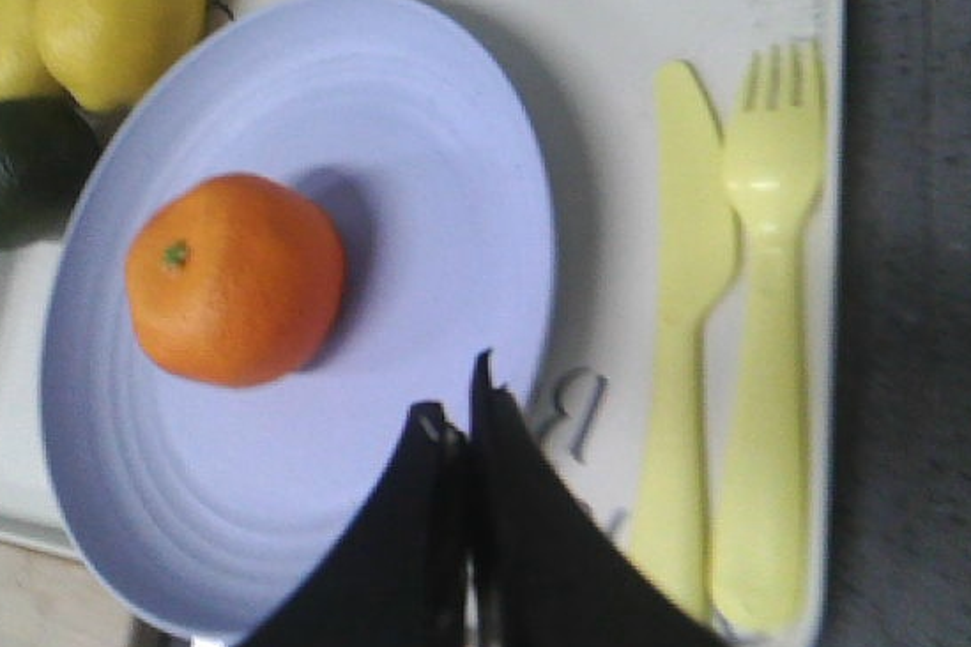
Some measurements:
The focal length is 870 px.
- breadth of the orange (inches): 2.7
- est. distance the yellow lemon at pixel x=122, y=0 to the orange at pixel x=236, y=266 (inches): 5.8
- distant one of the yellow lemon at pixel x=122, y=0, the orange: yellow lemon
